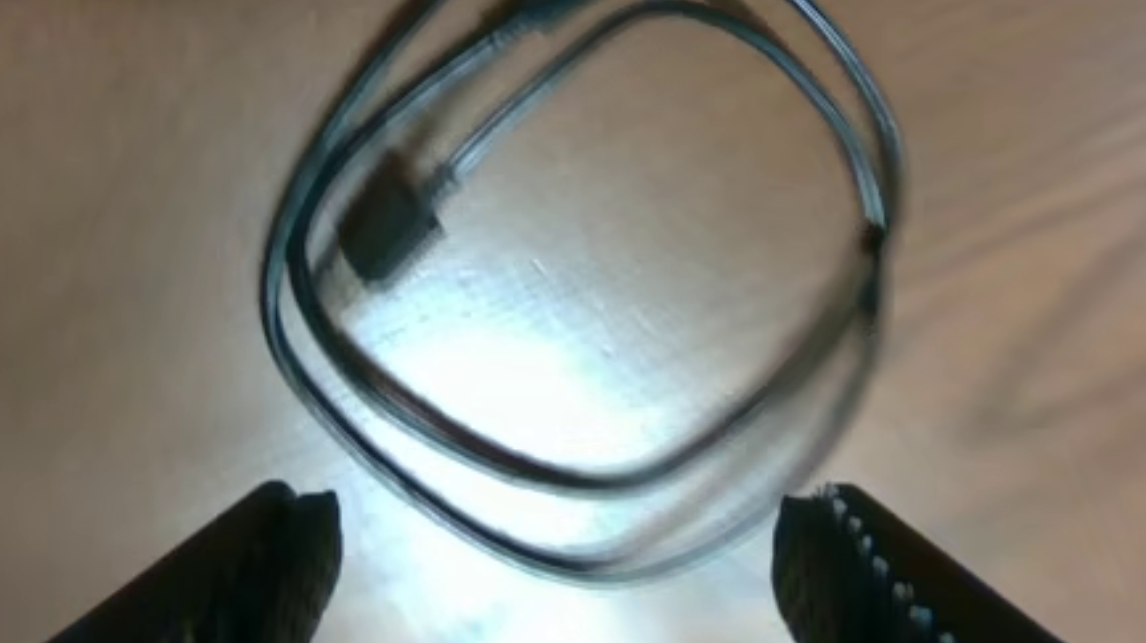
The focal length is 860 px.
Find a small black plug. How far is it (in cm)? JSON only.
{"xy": [387, 226], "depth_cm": 20.0}
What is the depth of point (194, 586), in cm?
6.9
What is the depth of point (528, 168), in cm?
20.5
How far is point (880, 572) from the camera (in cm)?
7.6
